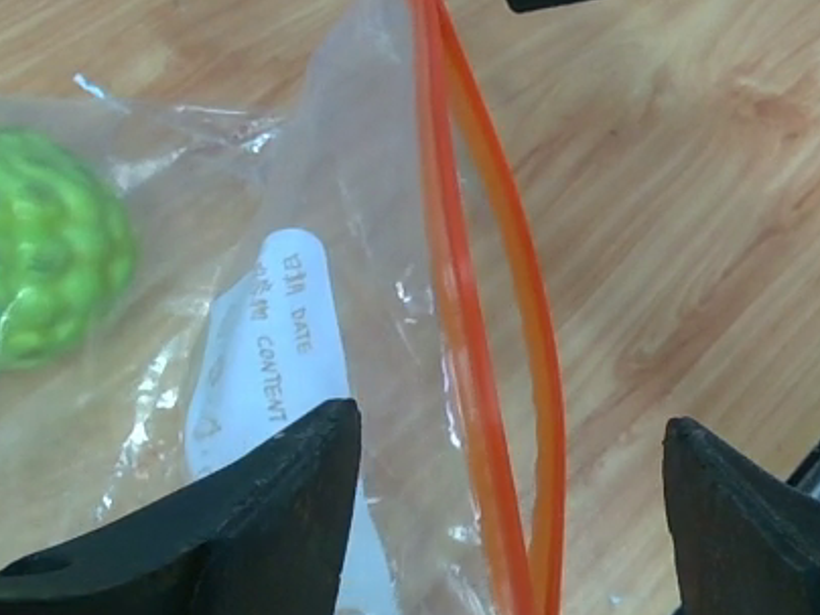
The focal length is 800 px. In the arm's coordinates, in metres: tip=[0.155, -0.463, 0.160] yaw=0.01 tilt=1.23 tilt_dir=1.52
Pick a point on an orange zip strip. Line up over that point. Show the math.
Orange zip strip: at (534, 599)
Where the gripper would land: (475, 476)
Error right in the picture ≈ 0.019 m
Error up in the picture ≈ -0.028 m
Picture right, in the arm's axes = (cos(yaw), sin(yaw)) = (cos(0.01), sin(0.01)) = (1.000, 0.010)
Picture up, in the arm's axes = (-sin(yaw), cos(yaw)) = (-0.010, 1.000)
Move = error right · picture right + error up · picture up = 0.019 · (1.000, 0.010) + (-0.028) · (-0.010, 1.000) = (0.019, -0.028) m
Target = tip + move = (0.155, -0.463) + (0.019, -0.028) = (0.174, -0.491) m
Distance to move = √(0.019² + (-0.028)²) = 0.034 m
Lined up already (within 0.02 m)? 0.034 ≥ 0.02, so no
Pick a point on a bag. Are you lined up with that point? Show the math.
Bag: at (106, 289)
Where the gripper would land: (475, 476)
Error right in the picture ≈ -0.111 m
Error up in the picture ≈ 0.058 m
Picture right, in the arm's axes = (cos(yaw), sin(yaw)) = (cos(0.01), sin(0.01)) = (1.000, 0.010)
Picture up, in the arm's axes = (-sin(yaw), cos(yaw)) = (-0.010, 1.000)
Move = error right · picture right + error up · picture up = -0.111 · (1.000, 0.010) + 0.058 · (-0.010, 1.000) = (-0.112, 0.057) m
Target = tip + move = (0.155, -0.463) + (-0.112, 0.057) = (0.043, -0.406) m
Distance to move = √((-0.112)² + 0.057²) = 0.126 m
Lined up (within 0.02 m)? 0.126 ≥ 0.02, so no
